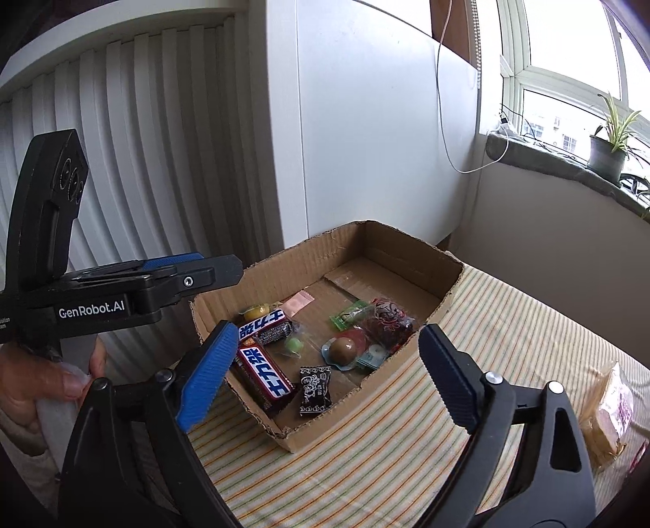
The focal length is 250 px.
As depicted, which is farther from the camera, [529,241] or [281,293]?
[529,241]

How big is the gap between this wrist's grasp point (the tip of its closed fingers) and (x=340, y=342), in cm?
10.7

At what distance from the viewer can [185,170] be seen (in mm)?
291

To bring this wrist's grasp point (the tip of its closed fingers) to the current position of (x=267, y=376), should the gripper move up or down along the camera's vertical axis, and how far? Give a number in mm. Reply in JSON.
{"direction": "down", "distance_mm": 64}

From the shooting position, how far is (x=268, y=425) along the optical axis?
141mm

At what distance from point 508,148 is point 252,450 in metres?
0.821

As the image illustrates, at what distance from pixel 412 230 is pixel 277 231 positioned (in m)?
0.341

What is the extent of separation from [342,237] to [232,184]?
6.97 inches

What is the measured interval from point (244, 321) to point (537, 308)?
394 millimetres

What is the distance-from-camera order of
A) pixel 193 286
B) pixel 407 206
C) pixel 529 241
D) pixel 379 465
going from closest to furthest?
pixel 193 286 < pixel 379 465 < pixel 407 206 < pixel 529 241

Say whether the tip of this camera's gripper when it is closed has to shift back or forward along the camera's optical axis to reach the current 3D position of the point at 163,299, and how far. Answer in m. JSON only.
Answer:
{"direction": "back", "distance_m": 0.034}

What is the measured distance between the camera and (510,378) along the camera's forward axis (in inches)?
7.36

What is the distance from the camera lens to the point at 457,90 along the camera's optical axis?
0.424 metres

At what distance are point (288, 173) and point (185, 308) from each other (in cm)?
30.2

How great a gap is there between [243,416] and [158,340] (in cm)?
29.5

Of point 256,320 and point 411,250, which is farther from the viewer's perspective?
point 411,250

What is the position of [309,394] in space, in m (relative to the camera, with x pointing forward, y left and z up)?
(0.185, 0.013, -0.114)

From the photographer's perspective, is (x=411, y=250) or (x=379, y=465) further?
(x=411, y=250)

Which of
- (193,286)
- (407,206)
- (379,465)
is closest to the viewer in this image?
(193,286)

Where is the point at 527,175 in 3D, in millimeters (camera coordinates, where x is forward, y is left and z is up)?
(502, -559, 225)

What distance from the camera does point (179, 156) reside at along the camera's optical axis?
0.277 m

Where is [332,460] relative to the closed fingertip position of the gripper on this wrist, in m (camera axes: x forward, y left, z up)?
(0.018, -0.004, -0.122)

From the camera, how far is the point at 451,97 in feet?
1.379

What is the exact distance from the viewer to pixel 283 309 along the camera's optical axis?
0.924 ft

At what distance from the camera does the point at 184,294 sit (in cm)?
11.3

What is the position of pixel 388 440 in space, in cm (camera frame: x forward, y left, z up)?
(15.9, -5.1, -14.9)

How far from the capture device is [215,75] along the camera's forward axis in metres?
0.248
